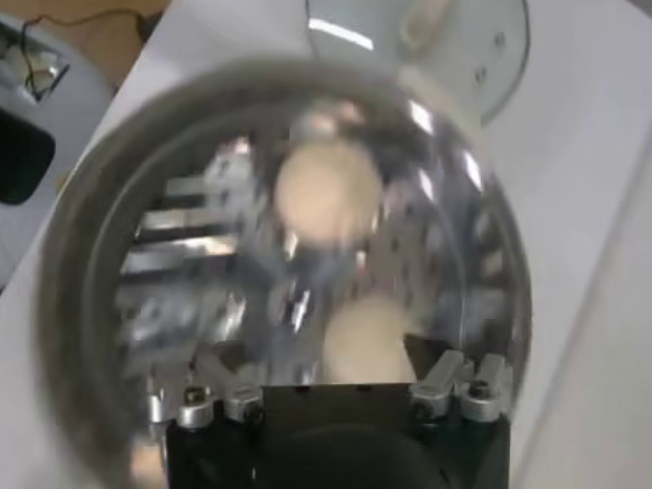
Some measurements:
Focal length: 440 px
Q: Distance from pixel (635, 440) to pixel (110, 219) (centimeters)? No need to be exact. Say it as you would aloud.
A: sixty-two centimetres
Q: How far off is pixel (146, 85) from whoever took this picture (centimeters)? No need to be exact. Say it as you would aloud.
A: forty-five centimetres
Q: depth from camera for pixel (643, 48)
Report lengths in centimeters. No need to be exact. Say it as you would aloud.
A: fifty-six centimetres
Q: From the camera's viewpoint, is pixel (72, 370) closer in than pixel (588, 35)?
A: yes
